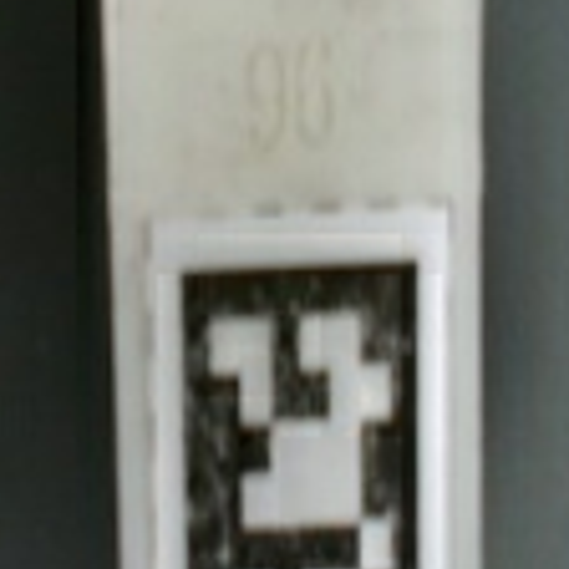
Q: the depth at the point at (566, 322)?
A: 12.2 cm
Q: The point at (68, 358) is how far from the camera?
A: 11.2 cm
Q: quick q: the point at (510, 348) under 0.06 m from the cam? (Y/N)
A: N
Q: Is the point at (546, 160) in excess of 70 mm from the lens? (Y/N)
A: Y
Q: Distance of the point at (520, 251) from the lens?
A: 11.9 cm
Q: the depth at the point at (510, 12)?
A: 11.5 cm
